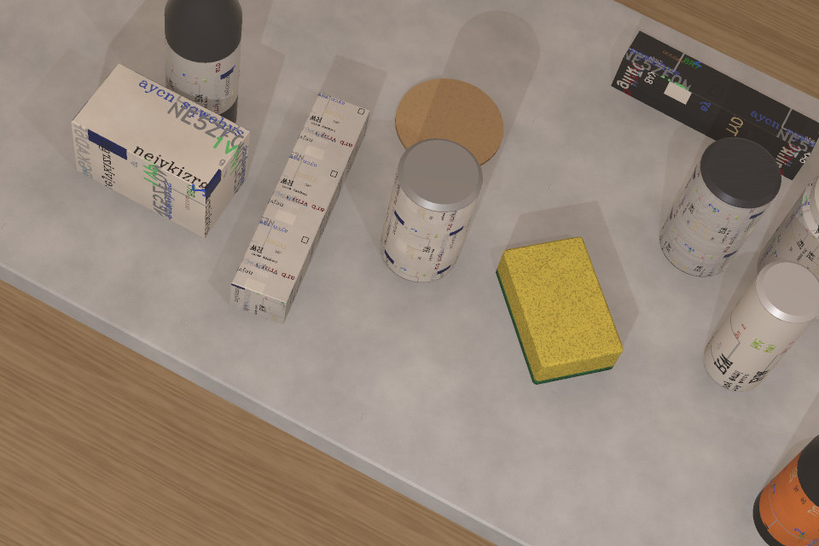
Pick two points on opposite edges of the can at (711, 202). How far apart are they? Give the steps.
Physical span ≈ 6.4 cm
Endpoints: (685, 184), (752, 229)
Apparent span = sqrt((752 - 685)^2 + (229 - 184)^2) = 81 px
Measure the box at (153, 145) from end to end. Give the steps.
Physical span ≈ 14.1 cm
Endpoints: (82, 108), (237, 190)
Apparent span = sqrt((237 - 82)^2 + (190 - 108)^2) = 175 px
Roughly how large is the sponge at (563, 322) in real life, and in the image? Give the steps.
Physical span ≈ 11.2 cm
Endpoints: (537, 244), (581, 374)
Apparent span = sqrt((581 - 537)^2 + (374 - 244)^2) = 137 px
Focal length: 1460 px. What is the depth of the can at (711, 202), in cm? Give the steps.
Distance from the camera = focal length * physical span / apparent span = 1460 * 6.4 / 81 = 115.4 cm
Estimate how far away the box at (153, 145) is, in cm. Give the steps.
Distance from the camera = focal length * physical span / apparent span = 1460 * 14.1 / 175 = 117.6 cm
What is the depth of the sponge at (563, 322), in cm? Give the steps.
Distance from the camera = focal length * physical span / apparent span = 1460 * 11.2 / 137 = 119.4 cm
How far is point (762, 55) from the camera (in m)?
2.42
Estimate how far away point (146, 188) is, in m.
1.17
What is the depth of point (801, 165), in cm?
128.0
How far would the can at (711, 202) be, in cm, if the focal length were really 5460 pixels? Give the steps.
Distance from the camera = focal length * physical span / apparent span = 5460 * 6.4 / 81 = 431.4 cm
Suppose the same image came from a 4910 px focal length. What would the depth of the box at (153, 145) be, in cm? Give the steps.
Distance from the camera = focal length * physical span / apparent span = 4910 * 14.1 / 175 = 395.6 cm
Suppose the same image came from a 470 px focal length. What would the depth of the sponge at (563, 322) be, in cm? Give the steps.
Distance from the camera = focal length * physical span / apparent span = 470 * 11.2 / 137 = 38.4 cm
